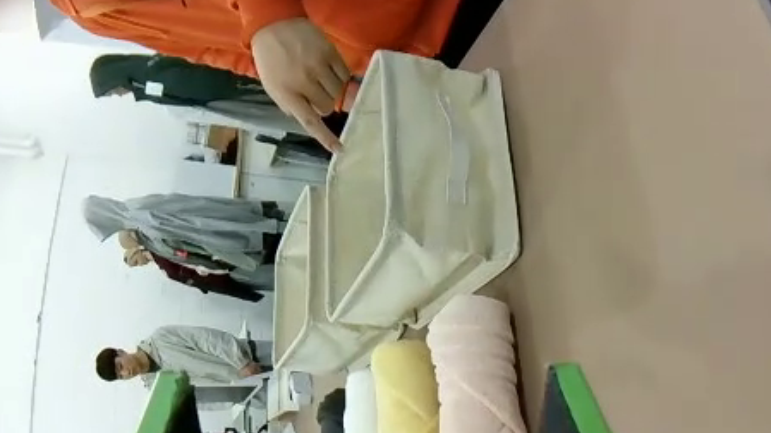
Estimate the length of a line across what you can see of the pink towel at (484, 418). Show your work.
Real span ≈ 6.9 cm
Edges: (441, 422), (521, 416)
Apparent span = √((521 - 441)² + (422 - 416)²) = 80 px
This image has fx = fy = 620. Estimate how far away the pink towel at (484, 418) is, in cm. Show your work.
Depth = focal length · real span / apparent span = 620 · 6.9 / 80 = 53.5 cm
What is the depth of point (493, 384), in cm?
51.4
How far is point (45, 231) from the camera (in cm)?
433.2
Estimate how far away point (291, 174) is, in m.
4.08
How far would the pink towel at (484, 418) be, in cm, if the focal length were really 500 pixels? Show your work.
Depth = focal length · real span / apparent span = 500 · 6.9 / 80 = 43.1 cm
